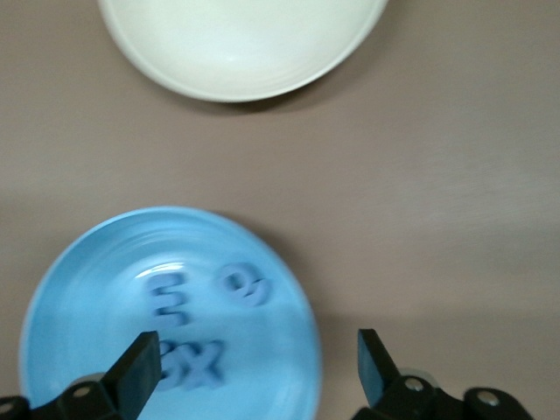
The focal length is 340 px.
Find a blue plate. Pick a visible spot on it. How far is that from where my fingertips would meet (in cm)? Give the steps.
Where the fingertips would meet: at (259, 334), depth ~ 16.4 cm
Blue plate: at (179, 271), depth ~ 24.3 cm
Ahead = object depth - fingertip depth = 24.3 - 16.4 = 7.9 cm
Right of the fingertips ~ -6.3 cm
Down from the fingertips ~ -1.6 cm
Total distance = sqrt(ahead**2 + right**2 + down**2) = sqrt(7.9**2 + (-6.3)**2 + (-1.6)**2) = 10.2 cm
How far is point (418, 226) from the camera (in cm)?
23.2
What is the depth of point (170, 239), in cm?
23.8
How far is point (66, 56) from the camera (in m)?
0.269
